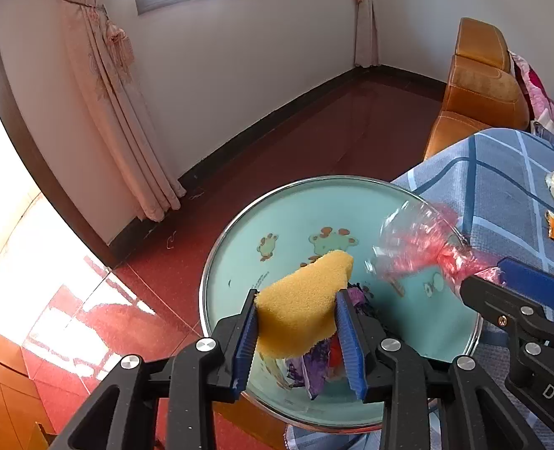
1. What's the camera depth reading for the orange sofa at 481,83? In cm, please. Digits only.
69.0
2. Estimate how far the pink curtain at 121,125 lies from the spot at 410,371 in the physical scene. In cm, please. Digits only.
87.5
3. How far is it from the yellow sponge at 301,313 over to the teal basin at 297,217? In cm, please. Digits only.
17.2
